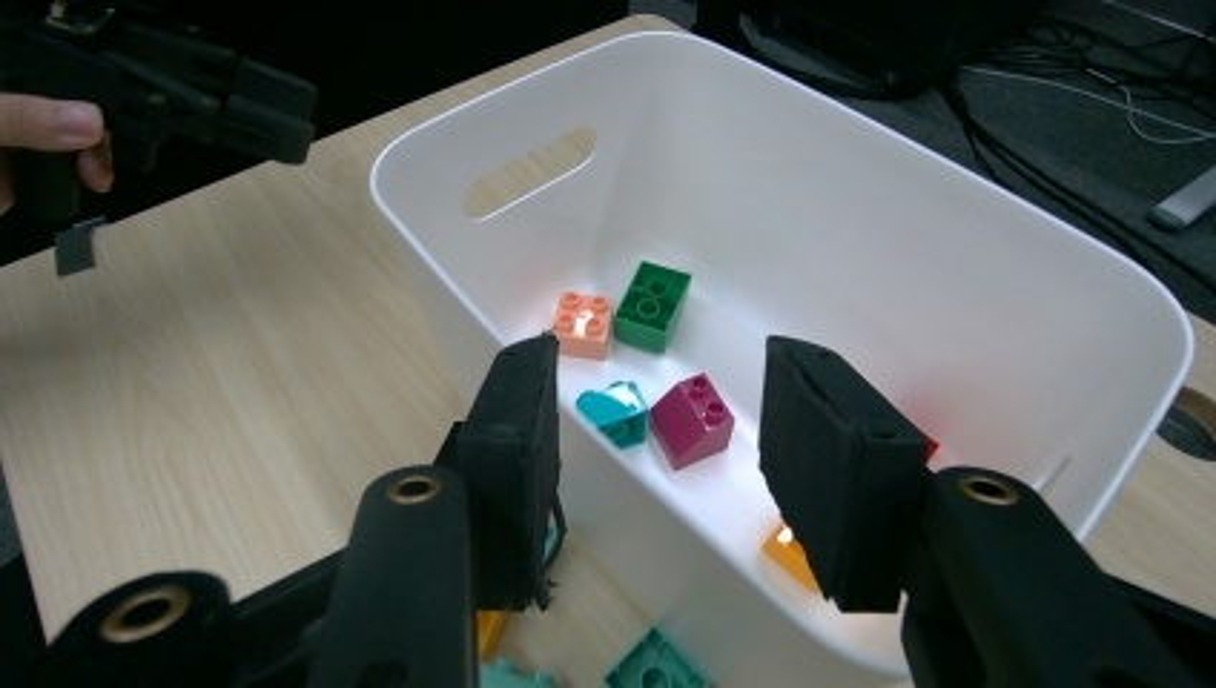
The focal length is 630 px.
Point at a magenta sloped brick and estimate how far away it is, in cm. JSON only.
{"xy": [692, 419], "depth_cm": 30.2}
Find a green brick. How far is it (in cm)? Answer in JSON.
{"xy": [655, 305], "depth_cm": 35.2}
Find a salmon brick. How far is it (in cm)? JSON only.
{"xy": [583, 325], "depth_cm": 35.0}
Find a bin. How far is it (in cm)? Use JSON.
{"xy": [1005, 288], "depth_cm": 25.0}
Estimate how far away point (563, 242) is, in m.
0.361
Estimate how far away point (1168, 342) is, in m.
0.199
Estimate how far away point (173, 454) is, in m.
0.329
